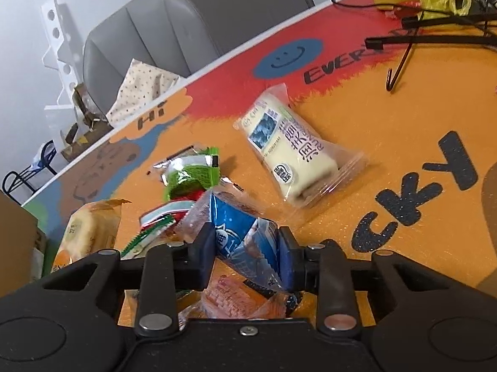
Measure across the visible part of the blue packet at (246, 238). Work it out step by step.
True size ≈ 2.4 cm
Endpoints: (232, 268), (257, 217)
Size in pixels = √((257 - 232)² + (268 - 217)²) = 57 px
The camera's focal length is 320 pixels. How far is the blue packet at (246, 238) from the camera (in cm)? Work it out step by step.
Depth = focal length × true size / size in pixels = 320 × 2.4 / 57 = 13.5 cm
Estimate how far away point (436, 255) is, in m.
0.142
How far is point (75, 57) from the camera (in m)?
1.642
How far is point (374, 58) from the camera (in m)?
0.296
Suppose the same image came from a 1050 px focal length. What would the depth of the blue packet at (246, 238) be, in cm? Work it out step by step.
Depth = focal length × true size / size in pixels = 1050 × 2.4 / 57 = 44.2 cm
